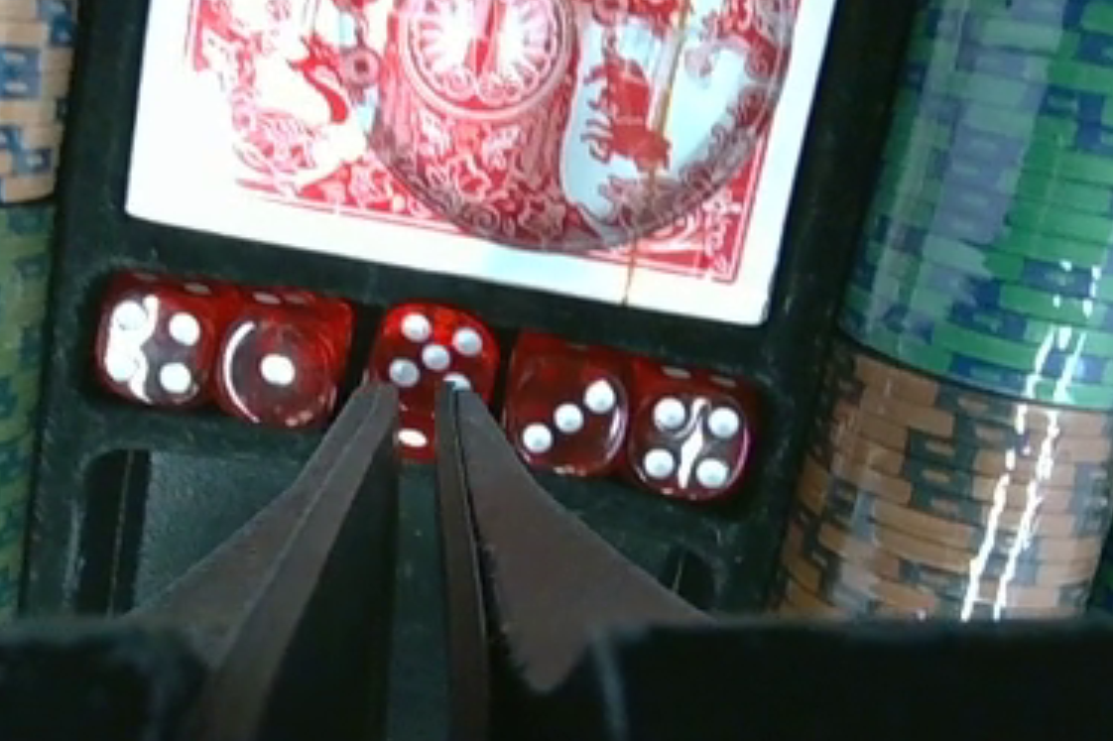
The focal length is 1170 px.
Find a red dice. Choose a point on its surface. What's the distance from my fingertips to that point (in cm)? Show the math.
Where the fingertips would meet: pixel (412, 416), depth ~ 14.9 cm
Red dice: pixel (563, 415), depth ~ 16.6 cm
Ahead = object depth - fingertip depth = 16.6 - 14.9 = 1.7 cm
Right of the fingertips ~ 2.1 cm
Down from the fingertips ~ 0.2 cm
Distance = sqrt(ahead**2 + right**2 + down**2) = sqrt(1.7**2 + 2.1**2 + 0.2**2) = 2.7 cm
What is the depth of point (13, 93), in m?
0.15
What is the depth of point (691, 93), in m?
0.15
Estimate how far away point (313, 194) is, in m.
0.16
